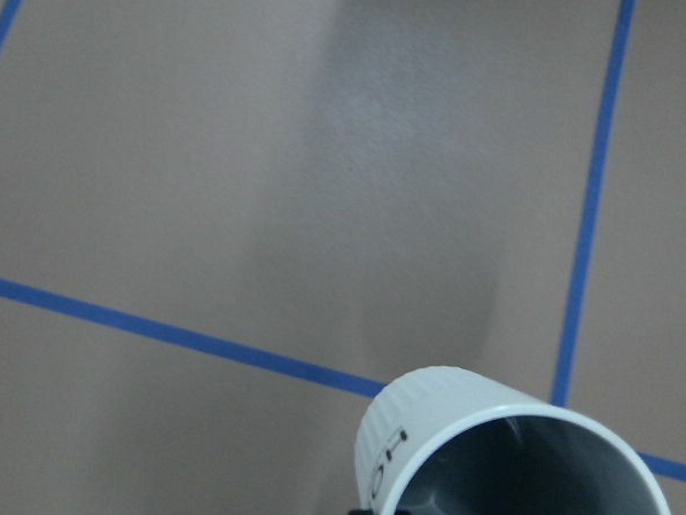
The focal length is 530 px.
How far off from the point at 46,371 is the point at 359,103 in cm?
24.9

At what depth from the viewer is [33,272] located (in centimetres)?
31.2

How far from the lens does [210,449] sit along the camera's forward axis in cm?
30.2

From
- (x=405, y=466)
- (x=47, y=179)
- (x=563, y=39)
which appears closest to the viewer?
(x=405, y=466)

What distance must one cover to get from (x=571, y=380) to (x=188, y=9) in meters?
0.339

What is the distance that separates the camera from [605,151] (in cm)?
35.2

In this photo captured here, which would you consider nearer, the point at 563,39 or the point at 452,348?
the point at 452,348

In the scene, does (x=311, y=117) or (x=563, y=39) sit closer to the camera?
(x=311, y=117)

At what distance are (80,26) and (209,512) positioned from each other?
31.0cm

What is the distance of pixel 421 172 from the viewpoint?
0.340 m

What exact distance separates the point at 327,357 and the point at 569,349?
0.148 m

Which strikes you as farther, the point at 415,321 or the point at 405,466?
the point at 415,321

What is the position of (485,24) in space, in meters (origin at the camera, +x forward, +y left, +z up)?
(0.361, -0.097, 0.159)

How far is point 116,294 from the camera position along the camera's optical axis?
0.313 meters

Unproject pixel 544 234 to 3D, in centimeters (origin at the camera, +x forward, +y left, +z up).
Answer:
(33.9, -12.8, 1.5)

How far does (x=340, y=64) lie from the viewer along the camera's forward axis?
34.8 cm

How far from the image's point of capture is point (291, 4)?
35.4 centimetres

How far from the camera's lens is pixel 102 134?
329 mm

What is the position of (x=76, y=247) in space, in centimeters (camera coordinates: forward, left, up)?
(31.6, 16.0, 0.6)

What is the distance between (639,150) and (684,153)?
0.031 meters

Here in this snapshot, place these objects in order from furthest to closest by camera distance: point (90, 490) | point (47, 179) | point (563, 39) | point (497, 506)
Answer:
point (563, 39), point (47, 179), point (90, 490), point (497, 506)

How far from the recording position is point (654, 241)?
343 millimetres

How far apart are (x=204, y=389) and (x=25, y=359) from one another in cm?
10.4
